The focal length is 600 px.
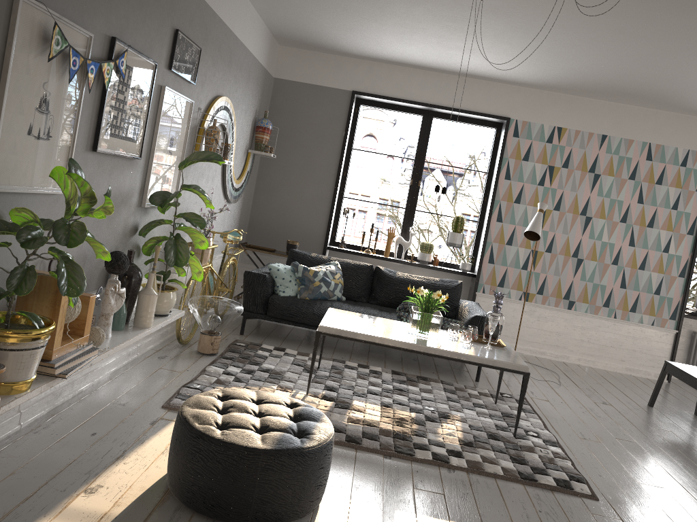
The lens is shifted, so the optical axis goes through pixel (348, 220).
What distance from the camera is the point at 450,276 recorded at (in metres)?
7.24

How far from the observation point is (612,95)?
6493 mm

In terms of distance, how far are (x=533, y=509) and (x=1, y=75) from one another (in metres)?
3.16

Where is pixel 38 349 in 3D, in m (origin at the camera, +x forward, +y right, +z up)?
(2.39, -1.23, -0.51)

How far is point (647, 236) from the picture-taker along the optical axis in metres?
6.81

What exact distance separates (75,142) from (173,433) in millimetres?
1463

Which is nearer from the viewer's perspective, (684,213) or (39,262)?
(39,262)

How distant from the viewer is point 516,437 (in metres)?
4.03

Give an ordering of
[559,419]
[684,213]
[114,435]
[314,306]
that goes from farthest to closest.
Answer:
[684,213] > [314,306] > [559,419] > [114,435]

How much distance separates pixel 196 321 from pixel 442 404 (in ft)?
6.46

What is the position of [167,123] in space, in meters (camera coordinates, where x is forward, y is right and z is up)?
(4.06, -1.22, 0.65)

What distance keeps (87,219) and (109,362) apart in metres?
1.11

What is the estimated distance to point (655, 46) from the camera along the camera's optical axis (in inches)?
186

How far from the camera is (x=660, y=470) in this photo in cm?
398

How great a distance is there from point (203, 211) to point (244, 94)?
1335mm

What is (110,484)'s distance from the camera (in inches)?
102

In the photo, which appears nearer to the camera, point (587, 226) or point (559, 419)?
point (559, 419)

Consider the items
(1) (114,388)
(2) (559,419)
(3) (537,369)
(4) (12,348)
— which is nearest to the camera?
(4) (12,348)

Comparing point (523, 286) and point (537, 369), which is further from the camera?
point (523, 286)

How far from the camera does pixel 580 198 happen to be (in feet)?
22.5

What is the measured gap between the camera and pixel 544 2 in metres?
4.24

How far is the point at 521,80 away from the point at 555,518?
4.74 meters

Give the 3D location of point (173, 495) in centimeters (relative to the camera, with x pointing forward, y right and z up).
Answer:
(259, -75, -119)
